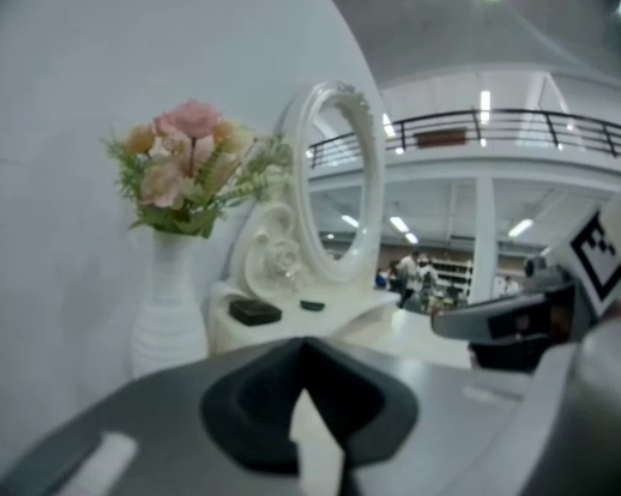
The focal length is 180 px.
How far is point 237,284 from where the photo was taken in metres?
0.288

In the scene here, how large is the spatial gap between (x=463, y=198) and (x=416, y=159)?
50.06 inches

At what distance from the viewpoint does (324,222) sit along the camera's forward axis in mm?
3935

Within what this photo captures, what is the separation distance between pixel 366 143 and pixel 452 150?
237.2cm

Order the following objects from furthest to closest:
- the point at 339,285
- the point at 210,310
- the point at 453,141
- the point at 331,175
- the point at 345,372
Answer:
the point at 331,175
the point at 453,141
the point at 339,285
the point at 210,310
the point at 345,372

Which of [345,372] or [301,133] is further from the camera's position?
[301,133]

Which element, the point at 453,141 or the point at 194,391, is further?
the point at 453,141

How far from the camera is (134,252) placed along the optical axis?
0.186 meters

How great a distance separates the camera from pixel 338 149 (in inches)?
125.29

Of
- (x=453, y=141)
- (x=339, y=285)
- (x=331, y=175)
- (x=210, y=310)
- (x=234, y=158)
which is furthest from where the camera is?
(x=331, y=175)

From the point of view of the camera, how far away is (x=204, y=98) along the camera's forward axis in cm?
23.2

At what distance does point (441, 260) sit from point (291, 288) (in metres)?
6.085

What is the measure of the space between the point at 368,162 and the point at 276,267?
0.653 meters

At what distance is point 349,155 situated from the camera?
10.110 feet

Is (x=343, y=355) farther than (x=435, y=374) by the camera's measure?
Yes

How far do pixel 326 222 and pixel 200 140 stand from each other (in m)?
3.846

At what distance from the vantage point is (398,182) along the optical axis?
2.662m

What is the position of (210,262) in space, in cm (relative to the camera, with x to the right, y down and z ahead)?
(-17.1, 2.6, 28.4)

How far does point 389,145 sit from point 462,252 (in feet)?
13.177

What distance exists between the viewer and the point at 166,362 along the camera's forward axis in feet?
0.479

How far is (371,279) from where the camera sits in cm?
76.6

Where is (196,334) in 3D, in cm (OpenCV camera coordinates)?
(-13.6, 10.4, 18.1)

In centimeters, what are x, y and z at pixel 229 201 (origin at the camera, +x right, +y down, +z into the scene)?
(-8.4, -4.8, 17.4)
